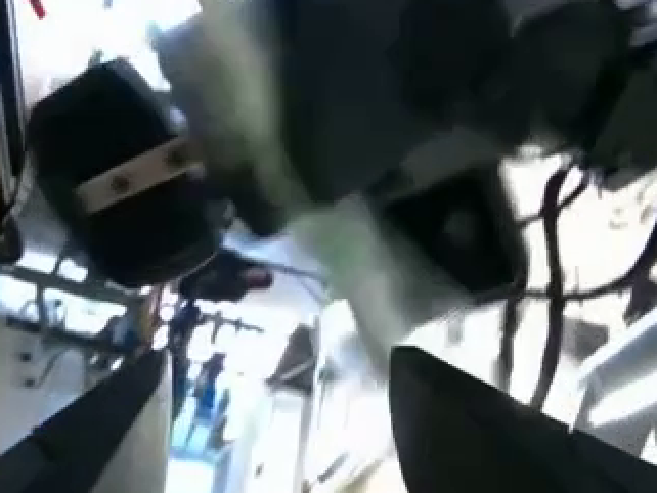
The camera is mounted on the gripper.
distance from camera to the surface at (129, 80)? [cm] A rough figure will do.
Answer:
Approximately 18 centimetres.
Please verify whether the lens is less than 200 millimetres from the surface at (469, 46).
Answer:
Yes.
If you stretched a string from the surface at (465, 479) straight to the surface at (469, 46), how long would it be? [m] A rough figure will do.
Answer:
Approximately 0.10 metres.
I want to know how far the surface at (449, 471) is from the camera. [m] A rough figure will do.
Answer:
Approximately 0.09 metres.
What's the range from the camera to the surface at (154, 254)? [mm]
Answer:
Approximately 189 millimetres.
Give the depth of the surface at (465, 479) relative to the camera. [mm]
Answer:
Approximately 85 millimetres.
